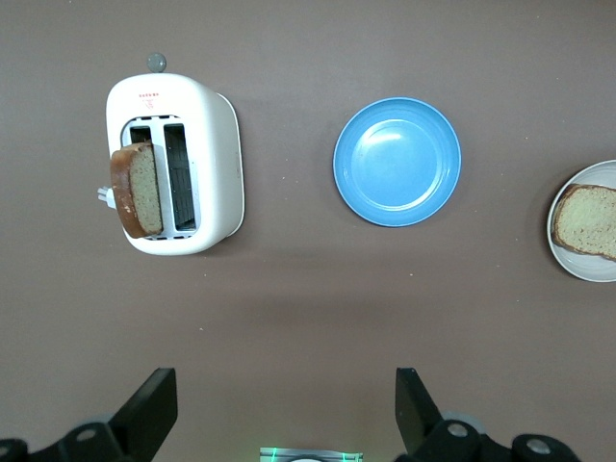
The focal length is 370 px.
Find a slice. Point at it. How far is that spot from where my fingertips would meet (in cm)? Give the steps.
Where the fingertips would meet: at (287, 376), depth ≈ 16.4 cm
Slice: at (133, 166), depth ≈ 39.7 cm
Forward = object depth - fingertip depth = 39.7 - 16.4 = 23.3 cm
Right of the fingertips ≈ -18.0 cm
Down from the fingertips ≈ -13.6 cm
Distance = sqrt(forward^2 + right^2 + down^2) = sqrt(23.3^2 + (-18.0)^2 + (-13.6)^2) = 32.4 cm
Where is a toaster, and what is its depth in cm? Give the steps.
Position in the image: (189, 120)
Edges: (167, 74), (184, 254)
Size in pixels = sqrt((184 - 167)^2 + (254 - 74)^2) = 181 px
Real size ≈ 21.5 cm
Depth = focal length * real size / size in pixels = 370 * 21.5 / 181 = 44.0 cm
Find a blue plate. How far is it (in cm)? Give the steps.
Position in the image: (397, 154)
Edges: (351, 207), (443, 116)
Size in pixels = sqrt((443 - 351)^2 + (207 - 116)^2) = 129 px
Real size ≈ 19.7 cm
Depth = focal length * real size / size in pixels = 370 * 19.7 / 129 = 56.5 cm
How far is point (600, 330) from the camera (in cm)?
64.7
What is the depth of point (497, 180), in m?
0.60
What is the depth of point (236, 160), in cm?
56.2
